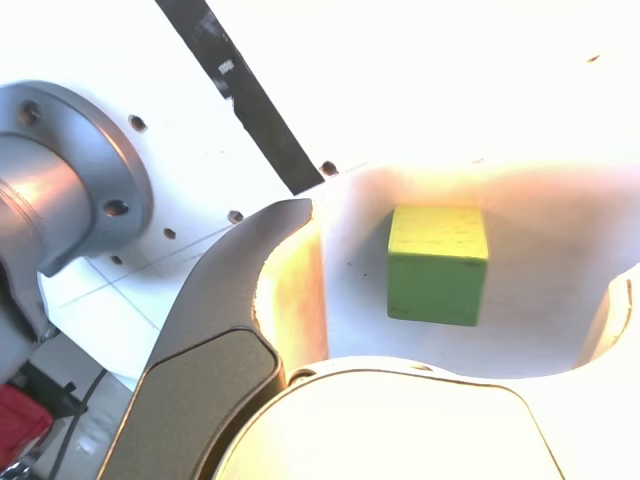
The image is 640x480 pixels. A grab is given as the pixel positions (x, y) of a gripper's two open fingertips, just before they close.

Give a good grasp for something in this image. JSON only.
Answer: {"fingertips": [[370, 245], [503, 253]]}

